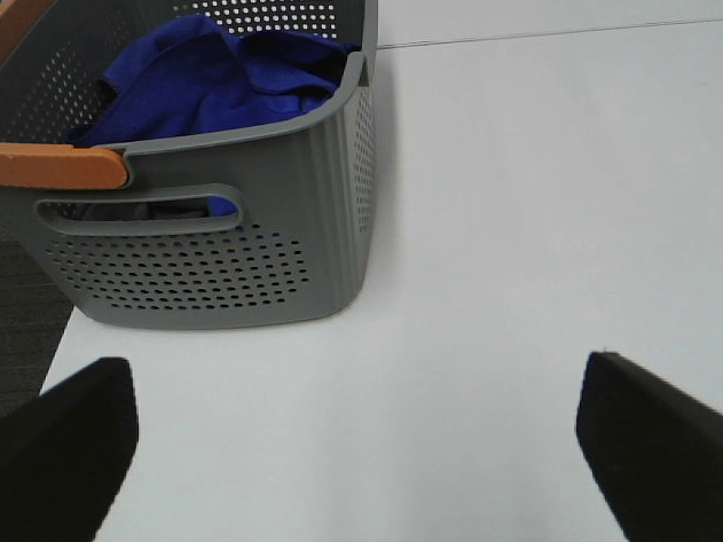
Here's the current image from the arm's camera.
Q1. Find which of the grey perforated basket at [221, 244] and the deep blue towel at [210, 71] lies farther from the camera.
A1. The deep blue towel.

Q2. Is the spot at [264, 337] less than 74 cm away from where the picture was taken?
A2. Yes.

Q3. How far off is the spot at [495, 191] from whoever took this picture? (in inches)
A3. 20.3 in.

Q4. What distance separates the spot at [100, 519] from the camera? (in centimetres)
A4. 10.7 cm.

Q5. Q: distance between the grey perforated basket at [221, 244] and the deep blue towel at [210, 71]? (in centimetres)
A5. 21.4 cm.

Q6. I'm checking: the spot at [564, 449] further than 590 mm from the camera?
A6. No.

